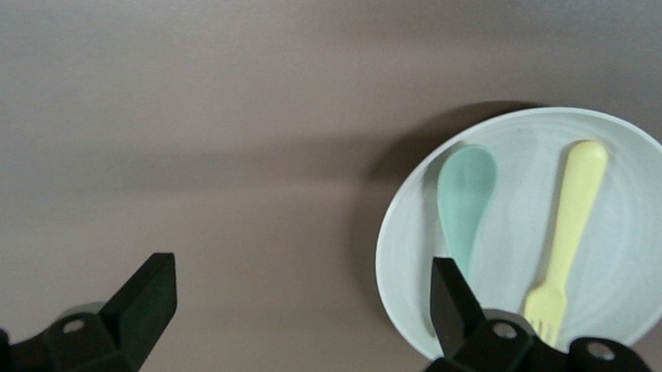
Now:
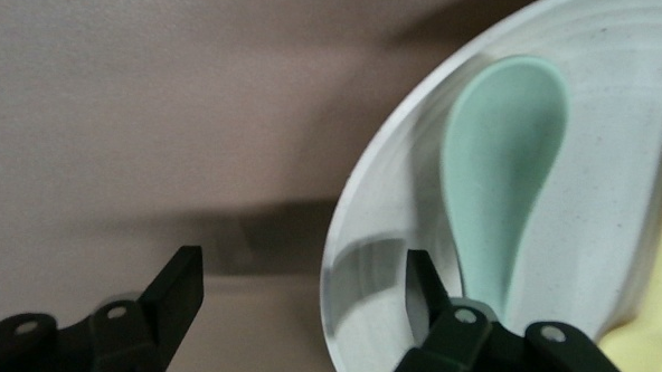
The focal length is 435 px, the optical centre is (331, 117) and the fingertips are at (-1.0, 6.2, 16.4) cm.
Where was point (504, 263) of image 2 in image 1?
[470, 245]
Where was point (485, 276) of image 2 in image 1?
[459, 249]
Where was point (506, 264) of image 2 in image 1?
[470, 246]
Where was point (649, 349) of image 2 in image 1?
[552, 300]
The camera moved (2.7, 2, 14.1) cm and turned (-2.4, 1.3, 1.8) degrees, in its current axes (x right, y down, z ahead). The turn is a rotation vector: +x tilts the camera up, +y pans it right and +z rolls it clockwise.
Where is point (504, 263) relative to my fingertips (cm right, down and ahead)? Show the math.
Match in image 1: (470, 245)
Lens distortion: small
Corrected for the turn = (470, 245) rotated by (2.4, -1.3, -1.8) degrees = (461, 220)
Shift in x = 461 - 504 = -43 px
Pixels from centre = 461 - 331 = 130 px
Depth = (focal length * move right - pixels from centre * move ahead) / shift = (435 * 2.7 - 130 * 14.1) / (-43) = (1174.5 - 1833) / (-43) = -658.5 / (-43) = 15.3 cm
Right of the camera = (x - centre x) * depth / focal length = (504 - 331) * 15.3 / 435 = 6.1 cm
Down from the camera = (y - centre y) * depth / focal length = (263 - 117) * 15.3 / 435 = 5.1 cm
Offset = (right, down, depth) - fingertips = (6.1, 5.1, 15.3) - (-1.0, 6.2, 16.4) = (7.1, -1.1, -1.1) cm
Would the fingertips close on that exact spot? no
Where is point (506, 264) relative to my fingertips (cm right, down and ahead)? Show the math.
Match in image 1: (470, 246)
Lens distortion: small
Corrected for the turn = (470, 246) rotated by (2.4, -1.3, -1.8) degrees = (461, 221)
Shift in x = 461 - 506 = -45 px
Pixels from centre = 461 - 331 = 130 px
Depth = (focal length * move right - pixels from centre * move ahead) / shift = (435 * 2.7 - 130 * 14.1) / (-45) = (1174.5 - 1833) / (-45) = -658.5 / (-45) = 14.6 cm
Right of the camera = (x - centre x) * depth / focal length = (506 - 331) * 14.6 / 435 = 5.9 cm
Down from the camera = (y - centre y) * depth / focal length = (264 - 117) * 14.6 / 435 = 4.9 cm
Offset = (right, down, depth) - fingertips = (5.9, 4.9, 14.6) - (-1.0, 6.2, 16.4) = (6.9, -1.3, -1.8) cm
Would the fingertips close on that exact spot? no
